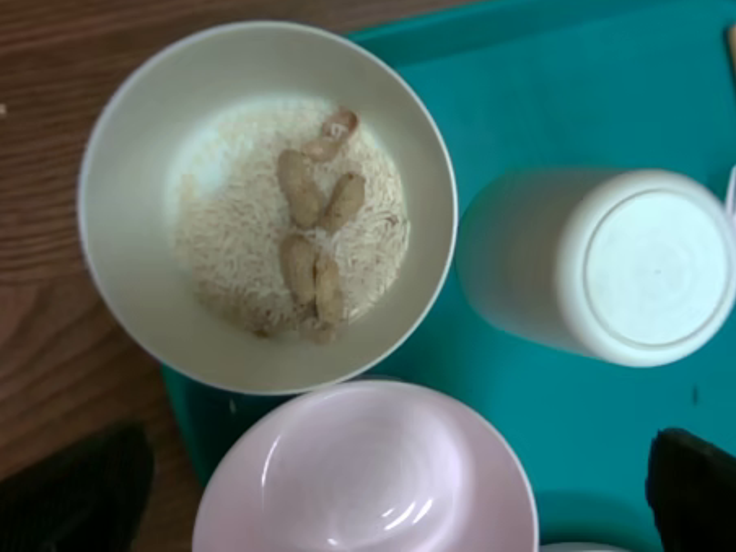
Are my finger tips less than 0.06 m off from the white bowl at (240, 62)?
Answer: No
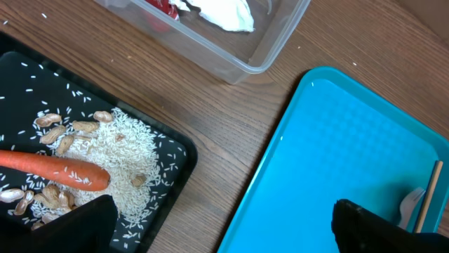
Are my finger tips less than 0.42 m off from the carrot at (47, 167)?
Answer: Yes
